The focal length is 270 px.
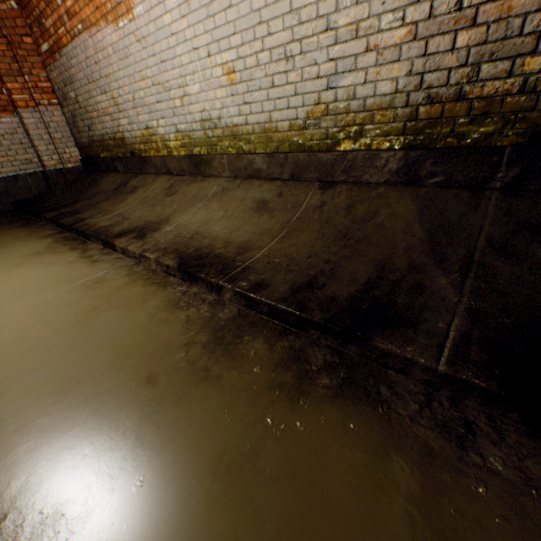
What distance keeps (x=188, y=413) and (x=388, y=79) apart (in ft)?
7.93

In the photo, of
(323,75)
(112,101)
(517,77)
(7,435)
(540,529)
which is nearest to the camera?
(540,529)

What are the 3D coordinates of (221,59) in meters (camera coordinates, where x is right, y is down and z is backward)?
(-0.49, -2.10, -2.69)

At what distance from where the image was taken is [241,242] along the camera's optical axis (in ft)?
7.24

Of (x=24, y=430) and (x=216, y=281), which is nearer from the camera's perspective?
(x=24, y=430)

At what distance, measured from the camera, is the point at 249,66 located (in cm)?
254

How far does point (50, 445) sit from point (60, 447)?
5 cm

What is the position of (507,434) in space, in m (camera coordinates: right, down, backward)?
(0.80, 0.55, -0.91)

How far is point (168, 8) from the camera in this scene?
2.80 m

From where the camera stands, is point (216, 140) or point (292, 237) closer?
point (292, 237)

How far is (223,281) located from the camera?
1.75 m

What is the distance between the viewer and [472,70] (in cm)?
165

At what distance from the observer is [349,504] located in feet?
2.60

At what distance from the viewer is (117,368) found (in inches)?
53.2

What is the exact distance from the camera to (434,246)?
1620 mm

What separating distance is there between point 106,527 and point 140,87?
4.47 meters

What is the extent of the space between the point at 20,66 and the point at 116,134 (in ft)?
7.37

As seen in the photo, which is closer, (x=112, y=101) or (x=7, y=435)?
(x=7, y=435)

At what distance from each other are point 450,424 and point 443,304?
0.55 meters

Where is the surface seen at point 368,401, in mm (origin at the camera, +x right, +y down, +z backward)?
(384, 517, -1064)

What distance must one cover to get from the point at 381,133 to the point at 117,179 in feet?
13.9

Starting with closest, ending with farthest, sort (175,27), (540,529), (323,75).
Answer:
(540,529), (323,75), (175,27)

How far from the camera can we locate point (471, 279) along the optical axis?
1391 mm
